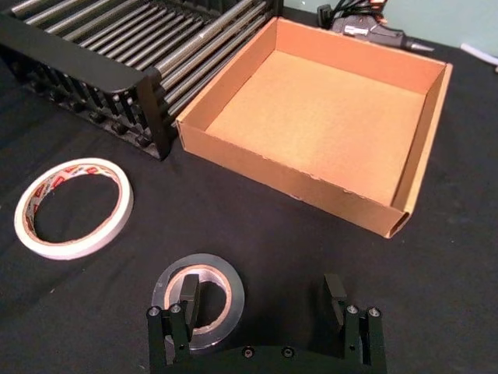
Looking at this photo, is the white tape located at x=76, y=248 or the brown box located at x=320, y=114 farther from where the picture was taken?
The brown box
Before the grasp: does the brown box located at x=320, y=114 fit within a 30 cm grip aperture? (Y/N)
Y
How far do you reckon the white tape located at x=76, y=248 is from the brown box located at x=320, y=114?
10.1 in
